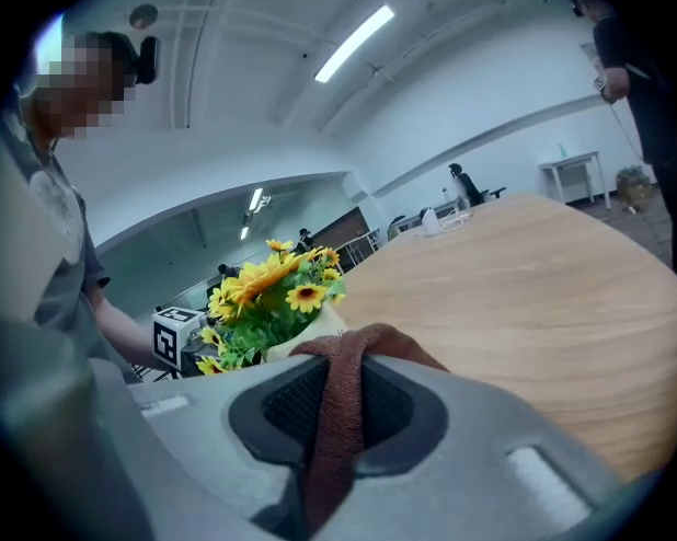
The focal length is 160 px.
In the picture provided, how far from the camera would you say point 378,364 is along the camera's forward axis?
8.1cm

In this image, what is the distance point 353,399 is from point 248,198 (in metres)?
5.38

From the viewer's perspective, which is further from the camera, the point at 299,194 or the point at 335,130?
the point at 299,194

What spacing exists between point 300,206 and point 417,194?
3502 mm

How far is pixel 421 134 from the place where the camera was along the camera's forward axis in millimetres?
2068

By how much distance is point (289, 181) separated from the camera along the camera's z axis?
245.0cm

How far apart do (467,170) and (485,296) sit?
9.932ft

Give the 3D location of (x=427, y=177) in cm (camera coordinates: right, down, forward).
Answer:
(154.5, -162.3, 244.5)

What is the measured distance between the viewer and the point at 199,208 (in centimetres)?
332.9

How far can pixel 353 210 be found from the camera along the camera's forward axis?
3778mm

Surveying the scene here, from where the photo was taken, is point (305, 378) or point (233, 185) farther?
point (233, 185)

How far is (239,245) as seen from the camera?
5539mm

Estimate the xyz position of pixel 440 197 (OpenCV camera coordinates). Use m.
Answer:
(1.782, -1.282, 2.469)

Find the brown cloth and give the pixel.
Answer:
(363, 348)

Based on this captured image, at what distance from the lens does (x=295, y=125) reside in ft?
8.02

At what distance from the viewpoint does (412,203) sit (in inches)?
112.91

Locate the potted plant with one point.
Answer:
(266,294)

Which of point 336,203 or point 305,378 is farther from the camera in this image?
point 336,203

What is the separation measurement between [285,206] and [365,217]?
324.3 centimetres
